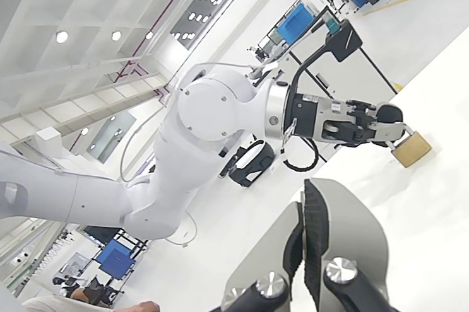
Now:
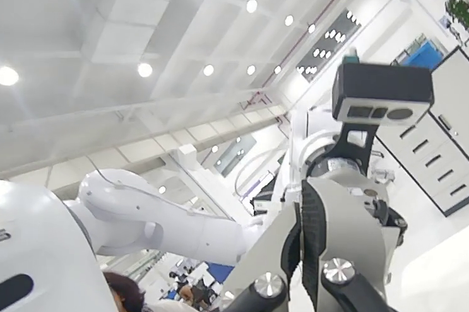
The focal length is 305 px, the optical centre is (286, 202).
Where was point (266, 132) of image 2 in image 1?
[146, 107]
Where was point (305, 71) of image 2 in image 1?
[182, 37]
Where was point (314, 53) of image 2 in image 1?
[189, 17]
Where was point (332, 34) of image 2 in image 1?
out of view
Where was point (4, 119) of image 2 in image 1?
out of view
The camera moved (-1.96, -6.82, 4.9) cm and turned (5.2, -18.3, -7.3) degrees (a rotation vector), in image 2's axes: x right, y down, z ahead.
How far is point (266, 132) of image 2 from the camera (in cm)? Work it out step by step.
Match in image 1: (146, 107)
Lens distortion: small
Without the rotation = (146, 107) rotated by (-5.2, 18.3, 7.3) degrees = (264, 134)
Disparity in x = 264 - 266 = -2 px, too small to triangulate
Depth by eye ~ 566.7 cm
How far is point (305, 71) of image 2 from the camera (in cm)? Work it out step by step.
Match in image 1: (182, 37)
Lens distortion: small
Without the rotation = (182, 37) rotated by (-5.2, 18.3, 7.3) degrees = (303, 73)
Disparity in x = 303 - 305 = -2 px, too small to triangulate
Depth by eye ~ 584.3 cm
